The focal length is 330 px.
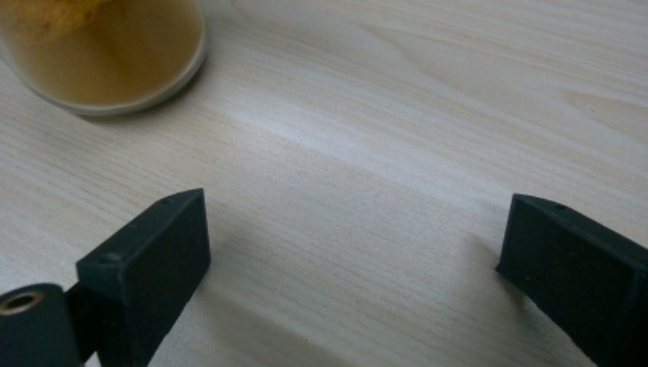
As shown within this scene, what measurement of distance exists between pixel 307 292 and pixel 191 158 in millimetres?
83

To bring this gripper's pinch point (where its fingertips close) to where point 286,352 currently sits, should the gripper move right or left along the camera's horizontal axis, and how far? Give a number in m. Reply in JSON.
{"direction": "left", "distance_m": 0.022}

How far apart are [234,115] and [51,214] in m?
0.091

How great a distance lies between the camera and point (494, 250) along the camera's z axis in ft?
0.445

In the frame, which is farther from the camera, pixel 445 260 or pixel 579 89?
pixel 579 89

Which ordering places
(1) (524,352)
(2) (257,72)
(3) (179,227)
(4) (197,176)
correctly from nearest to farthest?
1. (3) (179,227)
2. (1) (524,352)
3. (4) (197,176)
4. (2) (257,72)

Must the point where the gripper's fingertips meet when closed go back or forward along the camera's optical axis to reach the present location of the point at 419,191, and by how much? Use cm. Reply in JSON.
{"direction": "forward", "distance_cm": 3.6}

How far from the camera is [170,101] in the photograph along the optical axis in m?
0.172

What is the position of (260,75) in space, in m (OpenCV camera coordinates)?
(-0.034, -0.059, 0.181)

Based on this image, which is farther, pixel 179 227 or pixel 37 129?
pixel 37 129

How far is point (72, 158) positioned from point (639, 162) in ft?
0.874

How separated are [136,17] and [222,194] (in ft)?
0.256

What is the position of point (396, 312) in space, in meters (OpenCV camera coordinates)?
(0.028, 0.049, 0.125)

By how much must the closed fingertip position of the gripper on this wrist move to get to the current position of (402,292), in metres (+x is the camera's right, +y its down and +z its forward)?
(0.022, 0.036, 0.016)

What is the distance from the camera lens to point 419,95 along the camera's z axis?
17.4 centimetres

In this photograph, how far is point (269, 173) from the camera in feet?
0.502

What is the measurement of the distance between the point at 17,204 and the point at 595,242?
208mm

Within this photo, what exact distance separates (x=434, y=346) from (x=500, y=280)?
0.122 ft

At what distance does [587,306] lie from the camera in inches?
2.91

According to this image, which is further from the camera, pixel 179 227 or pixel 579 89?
pixel 579 89

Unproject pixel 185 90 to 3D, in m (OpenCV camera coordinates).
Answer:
(-0.073, -0.049, 0.175)

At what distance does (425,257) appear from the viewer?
0.441ft

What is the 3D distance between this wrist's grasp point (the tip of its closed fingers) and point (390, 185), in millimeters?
43

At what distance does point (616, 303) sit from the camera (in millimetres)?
67

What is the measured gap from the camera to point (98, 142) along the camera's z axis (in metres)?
0.161

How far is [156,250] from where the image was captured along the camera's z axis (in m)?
0.069

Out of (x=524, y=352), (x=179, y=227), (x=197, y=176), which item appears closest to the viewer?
(x=179, y=227)
